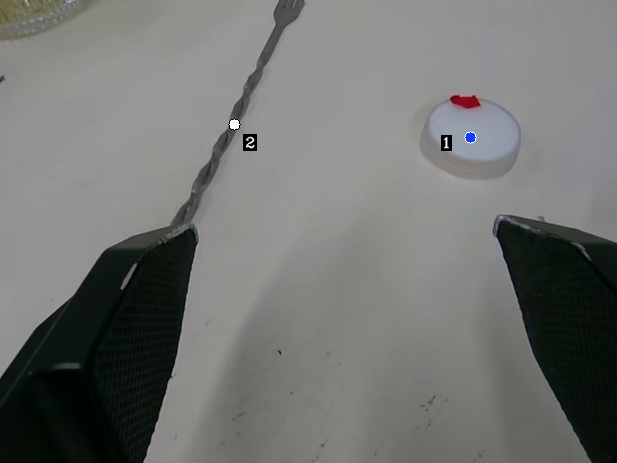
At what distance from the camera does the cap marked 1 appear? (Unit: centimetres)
Approx. 17.3 centimeters
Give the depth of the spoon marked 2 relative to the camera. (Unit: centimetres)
Approx. 19.4 centimeters
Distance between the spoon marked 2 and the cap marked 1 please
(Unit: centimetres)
Approx. 9.8 centimeters
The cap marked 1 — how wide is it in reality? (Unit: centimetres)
Approx. 3.8 centimeters
